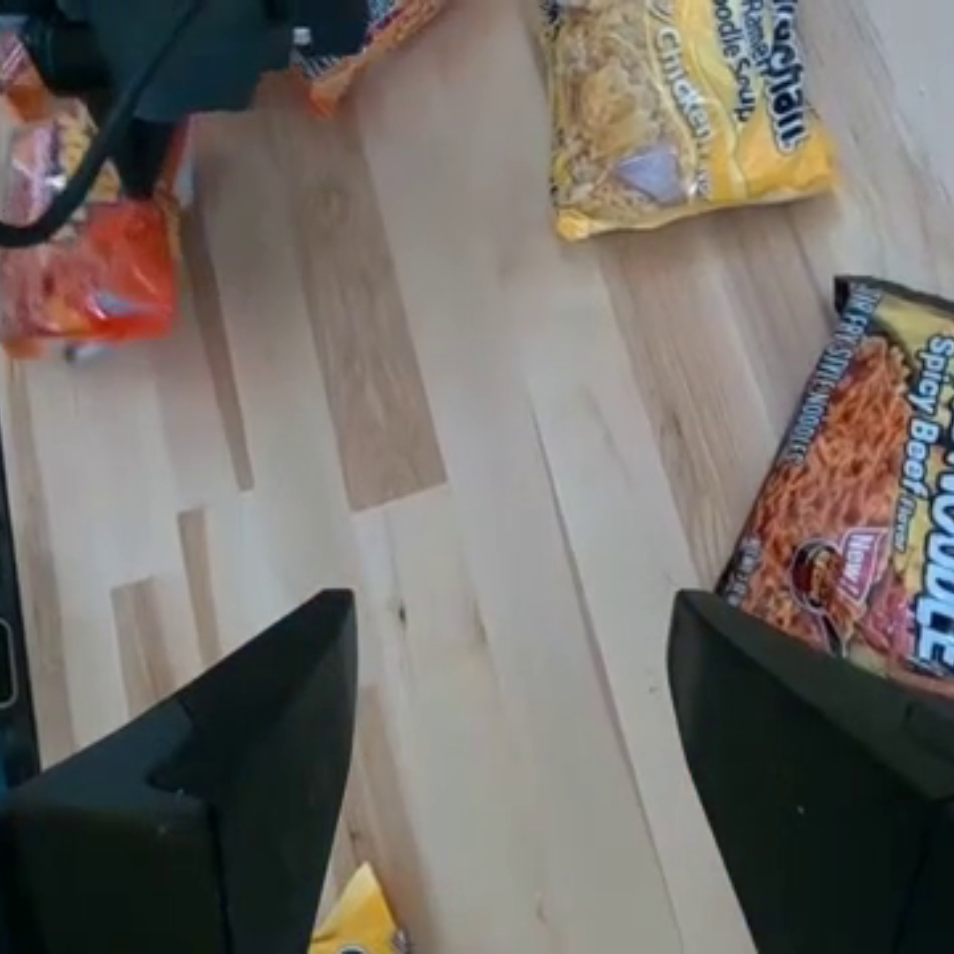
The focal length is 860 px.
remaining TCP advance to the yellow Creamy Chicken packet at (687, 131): 26.0 cm
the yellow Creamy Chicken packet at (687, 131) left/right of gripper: right
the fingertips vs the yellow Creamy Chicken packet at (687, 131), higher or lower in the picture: lower
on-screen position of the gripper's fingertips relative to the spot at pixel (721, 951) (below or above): above
